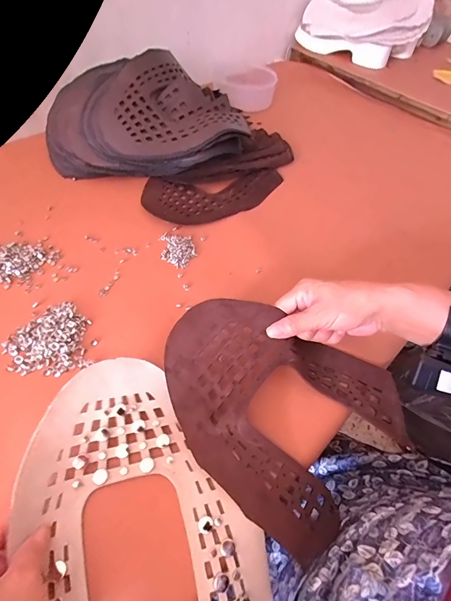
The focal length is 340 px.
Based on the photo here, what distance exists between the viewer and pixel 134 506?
0.273 meters

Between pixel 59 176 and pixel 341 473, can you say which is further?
pixel 59 176

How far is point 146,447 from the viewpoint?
0.977ft

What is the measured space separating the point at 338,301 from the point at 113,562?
28.1 centimetres

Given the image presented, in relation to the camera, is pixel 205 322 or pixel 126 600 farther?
pixel 205 322

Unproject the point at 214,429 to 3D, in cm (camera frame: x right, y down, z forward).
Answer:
(-1.0, 11.7, 30.3)

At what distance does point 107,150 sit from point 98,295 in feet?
0.795

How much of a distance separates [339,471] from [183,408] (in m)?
0.254

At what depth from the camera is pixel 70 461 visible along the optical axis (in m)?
0.279

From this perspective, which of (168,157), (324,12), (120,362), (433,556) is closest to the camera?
(433,556)

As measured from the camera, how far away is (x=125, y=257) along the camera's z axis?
44.3 cm

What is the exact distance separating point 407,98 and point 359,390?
634mm

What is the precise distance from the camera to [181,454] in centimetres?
29.9

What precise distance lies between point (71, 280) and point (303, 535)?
363 mm

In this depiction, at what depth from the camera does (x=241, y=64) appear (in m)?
0.757

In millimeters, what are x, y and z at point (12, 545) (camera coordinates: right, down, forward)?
(-147, 169, 231)

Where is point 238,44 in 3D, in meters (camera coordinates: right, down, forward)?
(0.027, -0.551, 0.722)

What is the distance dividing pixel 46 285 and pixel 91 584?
300 mm

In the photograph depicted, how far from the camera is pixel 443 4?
33.37 inches

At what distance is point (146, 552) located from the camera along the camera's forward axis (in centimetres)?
25.6

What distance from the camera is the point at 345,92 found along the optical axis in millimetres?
767

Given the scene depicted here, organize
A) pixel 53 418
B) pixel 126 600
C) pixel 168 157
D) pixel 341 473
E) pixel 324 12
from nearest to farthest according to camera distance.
pixel 126 600, pixel 53 418, pixel 341 473, pixel 168 157, pixel 324 12
